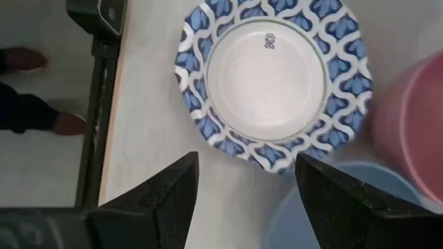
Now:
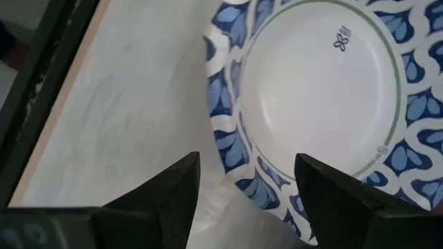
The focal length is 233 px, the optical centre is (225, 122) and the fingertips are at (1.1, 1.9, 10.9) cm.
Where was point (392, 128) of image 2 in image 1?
[324, 88]
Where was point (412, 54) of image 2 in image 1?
[318, 35]
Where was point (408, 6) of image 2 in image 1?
[299, 9]
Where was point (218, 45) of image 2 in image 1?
[181, 74]
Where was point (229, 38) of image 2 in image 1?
[186, 69]
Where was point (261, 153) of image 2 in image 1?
[233, 128]
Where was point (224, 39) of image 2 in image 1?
[184, 70]
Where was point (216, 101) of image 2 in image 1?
[190, 103]
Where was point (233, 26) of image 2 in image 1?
[186, 62]
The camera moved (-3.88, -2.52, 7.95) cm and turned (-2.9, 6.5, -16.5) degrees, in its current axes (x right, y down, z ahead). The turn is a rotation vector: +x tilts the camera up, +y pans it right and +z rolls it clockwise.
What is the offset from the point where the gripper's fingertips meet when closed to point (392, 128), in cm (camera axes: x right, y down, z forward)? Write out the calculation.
In image 1: (324, 88)
Lens distortion: small
Corrected for the turn = (324, 88) rotated by (2.9, -6.5, 16.5) degrees = (302, 103)
Parallax in x = 302 - 392 = -90 px
Pixels from centre = 302 - 225 = 77 px
Depth = (focal length × move right - pixels from centre × move ahead) / parallax = (233 × (-3.88) - 77 × 7.95) / (-90) = (-904.04 - 612.15) / (-90) = -1516.19 / (-90) = 16.8 cm
Right of the camera ≈ 12.2 cm
Down from the camera ≈ 0.4 cm
Offset = (right, down, depth) - fingertips = (12.2, 0.4, 16.8) - (1.1, 1.9, 10.9) = (11.1, -1.5, 5.9) cm
Would closing now pinch that exact spot? no
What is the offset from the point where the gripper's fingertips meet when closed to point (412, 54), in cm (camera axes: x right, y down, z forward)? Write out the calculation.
In image 1: (318, 35)
Lens distortion: small
Corrected for the turn = (318, 35) rotated by (2.9, -6.5, 16.5) degrees = (312, 51)
Parallax in x = 312 - 412 = -100 px
Pixels from centre = 312 - 225 = 87 px
Depth = (focal length × move right - pixels from centre × move ahead) / parallax = (233 × (-3.88) - 87 × 7.95) / (-100) = (-904.04 - 691.65) / (-100) = -1595.69 / (-100) = 16.0 cm
Right of the camera ≈ 13.0 cm
Down from the camera ≈ -4.8 cm
Offset = (right, down, depth) - fingertips = (13.0, -4.8, 16.0) - (1.1, 1.9, 10.9) = (11.9, -6.7, 5.1) cm
Would closing now pinch that exact spot? no
